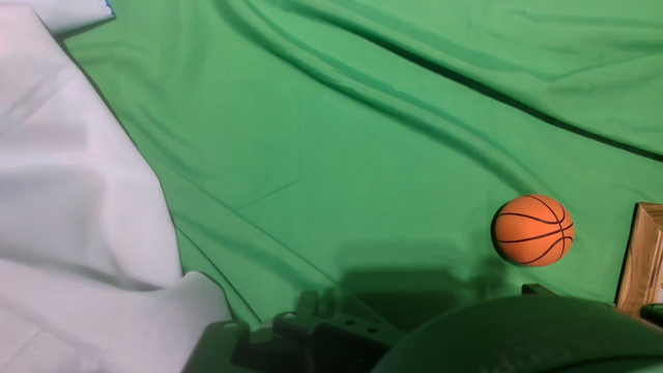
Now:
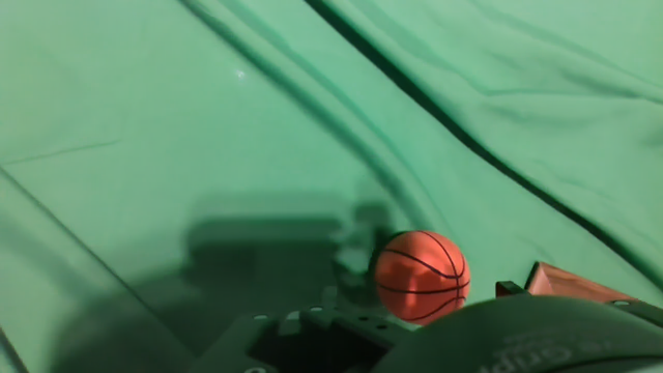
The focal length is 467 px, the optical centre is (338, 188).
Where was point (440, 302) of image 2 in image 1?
[550, 243]
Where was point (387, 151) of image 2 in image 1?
[484, 143]
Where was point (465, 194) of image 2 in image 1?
[556, 160]
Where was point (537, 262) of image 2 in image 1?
[636, 203]
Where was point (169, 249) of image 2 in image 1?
[345, 245]
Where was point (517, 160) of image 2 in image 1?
[592, 123]
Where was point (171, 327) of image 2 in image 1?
[358, 299]
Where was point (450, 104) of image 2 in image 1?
[523, 95]
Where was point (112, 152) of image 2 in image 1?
[297, 188]
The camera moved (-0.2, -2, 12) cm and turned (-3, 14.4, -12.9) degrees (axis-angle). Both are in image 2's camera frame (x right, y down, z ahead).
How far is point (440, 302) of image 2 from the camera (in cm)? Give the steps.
Same point in image 1: (550, 243)
Lens distortion: small
With the camera's turn undone = (550, 243) rotated by (3, -14.4, 12.9) degrees = (407, 245)
Parallax in y = 245 − 302 = -57 px
Pixels from centre = 245 − 188 = 57 px
Depth = (focal length × move down − pixels from centre × move ahead) / parallax = (467 × (-2) − 57 × 12) / (-57) = (-934 − 684) / (-57) = -1618 / (-57) = 28.4 cm
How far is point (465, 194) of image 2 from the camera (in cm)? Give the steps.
Same point in image 1: (556, 160)
Lens distortion: small
With the camera's turn undone = (556, 160) rotated by (3, -14.4, 12.9) degrees = (430, 172)
Parallax in x = 430 − 465 = -35 px
Pixels from centre = 430 − 338 = 92 px
Depth = (focal length × move right − pixels from centre × move ahead) / parallax = (467 × (-0.2) − 92 × 12) / (-35) = (-93.4 − 1104) / (-35) = -1197.4 / (-35) = 34.2 cm
